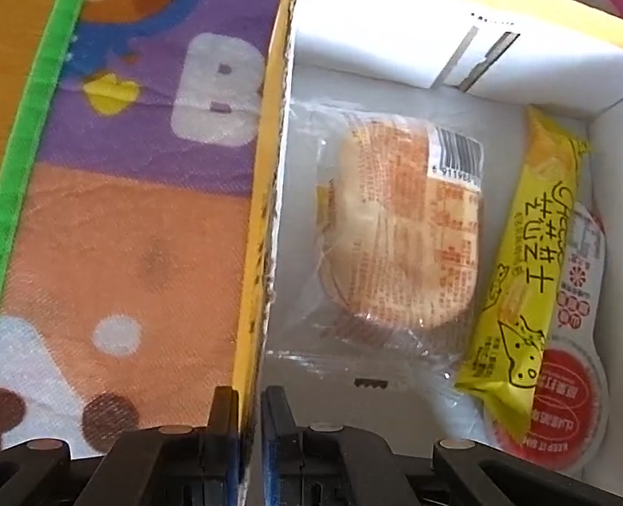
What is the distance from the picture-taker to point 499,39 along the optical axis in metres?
0.189

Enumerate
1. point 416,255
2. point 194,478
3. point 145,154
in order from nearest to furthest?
point 194,478
point 416,255
point 145,154

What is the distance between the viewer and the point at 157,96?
0.218m

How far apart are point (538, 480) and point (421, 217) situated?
11.8cm

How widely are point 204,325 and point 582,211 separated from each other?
5.92 inches

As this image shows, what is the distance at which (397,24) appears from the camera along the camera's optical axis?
0.599 ft

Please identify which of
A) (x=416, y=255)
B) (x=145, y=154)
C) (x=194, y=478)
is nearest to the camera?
(x=194, y=478)

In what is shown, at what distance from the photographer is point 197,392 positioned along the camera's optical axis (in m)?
0.203

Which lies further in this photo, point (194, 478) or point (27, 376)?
point (27, 376)

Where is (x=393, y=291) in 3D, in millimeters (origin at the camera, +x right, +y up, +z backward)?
(26, -12, -186)

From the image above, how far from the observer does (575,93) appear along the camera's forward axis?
20.8cm

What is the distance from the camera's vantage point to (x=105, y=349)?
0.199m

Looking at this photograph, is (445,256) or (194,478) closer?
(194,478)

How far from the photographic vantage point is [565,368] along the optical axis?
207 mm

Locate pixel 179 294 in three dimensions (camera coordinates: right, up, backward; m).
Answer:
(-0.046, -0.015, -0.207)

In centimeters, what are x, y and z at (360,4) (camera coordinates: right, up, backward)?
(1.6, 7.7, -17.5)

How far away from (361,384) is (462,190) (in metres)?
0.071

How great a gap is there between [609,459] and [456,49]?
0.535ft

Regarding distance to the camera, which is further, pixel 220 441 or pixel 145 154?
pixel 145 154

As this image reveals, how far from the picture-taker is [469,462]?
8.7 cm

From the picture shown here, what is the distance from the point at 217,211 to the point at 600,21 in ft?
0.499

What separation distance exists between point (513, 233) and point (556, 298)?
1.11 inches

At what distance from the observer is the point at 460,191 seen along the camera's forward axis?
0.193 m
